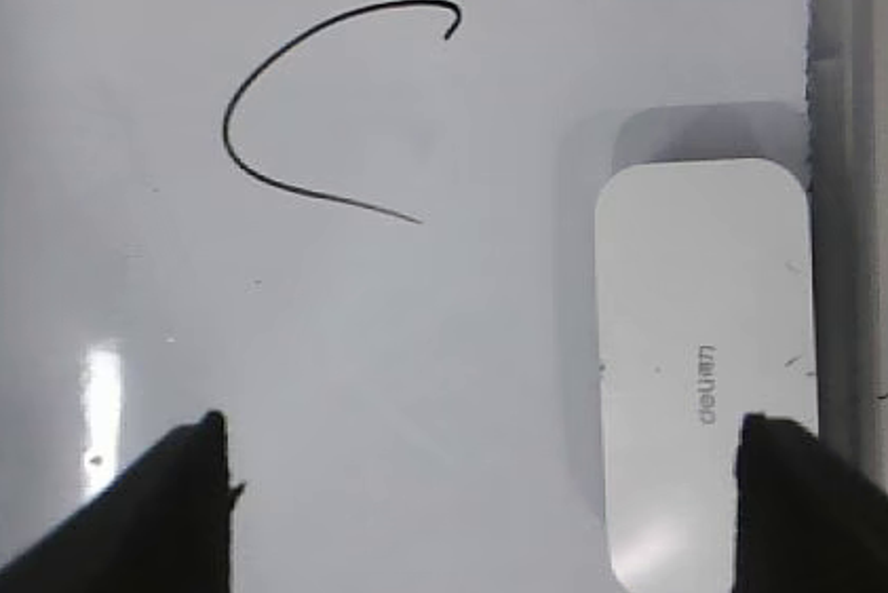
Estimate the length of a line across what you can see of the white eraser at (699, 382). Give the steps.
Actual size ≈ 5.8 cm
Edge pixels: (603, 387), (813, 378)
Size in the image = √((813 - 603)² + (387 - 378)²) = 210 px
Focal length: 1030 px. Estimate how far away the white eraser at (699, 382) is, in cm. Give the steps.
Distance = focal length × actual size / size in the image = 1030 × 5.8 / 210 = 28.4 cm
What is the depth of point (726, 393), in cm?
29.3
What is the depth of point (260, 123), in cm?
35.1
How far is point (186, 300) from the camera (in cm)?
35.9
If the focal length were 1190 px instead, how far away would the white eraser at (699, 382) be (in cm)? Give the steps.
Distance = focal length × actual size / size in the image = 1190 × 5.8 / 210 = 32.9 cm
